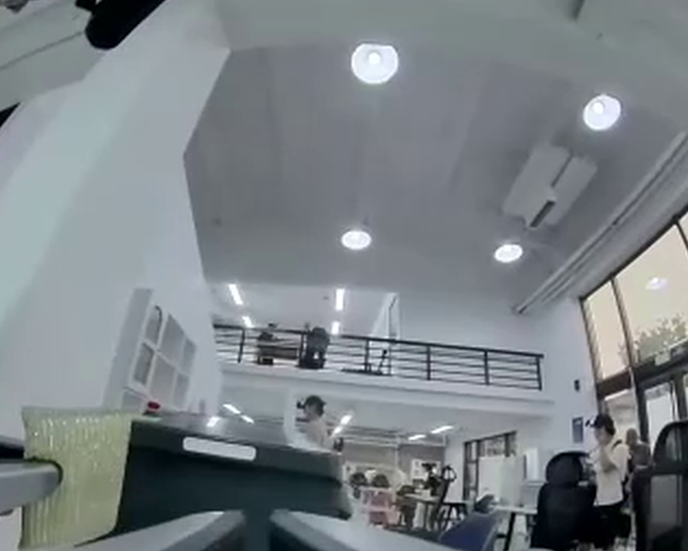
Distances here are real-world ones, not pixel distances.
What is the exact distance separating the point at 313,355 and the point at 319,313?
88.6 centimetres

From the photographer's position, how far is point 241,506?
1.546 ft

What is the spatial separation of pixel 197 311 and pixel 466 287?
5.286 meters

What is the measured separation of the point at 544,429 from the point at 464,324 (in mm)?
2474

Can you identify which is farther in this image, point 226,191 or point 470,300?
point 470,300

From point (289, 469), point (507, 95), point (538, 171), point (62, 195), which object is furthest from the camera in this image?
point (538, 171)

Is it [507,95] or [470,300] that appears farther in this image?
[470,300]

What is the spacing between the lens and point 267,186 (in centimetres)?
509.4

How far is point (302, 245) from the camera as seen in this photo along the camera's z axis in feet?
19.810

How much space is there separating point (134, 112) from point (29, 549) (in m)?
0.718

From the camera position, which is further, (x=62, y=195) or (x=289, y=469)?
(x=289, y=469)

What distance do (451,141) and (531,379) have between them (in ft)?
14.669

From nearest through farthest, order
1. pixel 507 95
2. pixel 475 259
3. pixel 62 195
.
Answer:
pixel 62 195 → pixel 507 95 → pixel 475 259

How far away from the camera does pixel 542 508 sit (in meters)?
1.344

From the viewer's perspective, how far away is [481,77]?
3.600 meters

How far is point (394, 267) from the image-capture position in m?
6.411

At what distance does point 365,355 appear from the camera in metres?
6.190

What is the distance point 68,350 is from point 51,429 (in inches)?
12.59

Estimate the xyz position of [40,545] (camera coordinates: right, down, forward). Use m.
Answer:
(-0.204, 0.182, 0.115)

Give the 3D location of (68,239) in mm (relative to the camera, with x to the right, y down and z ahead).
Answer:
(-398, -75, 391)

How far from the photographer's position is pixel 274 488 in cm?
50.6

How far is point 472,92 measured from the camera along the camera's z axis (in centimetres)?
378.7

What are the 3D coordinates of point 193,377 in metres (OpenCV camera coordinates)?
(-1.327, 0.884, 2.631)
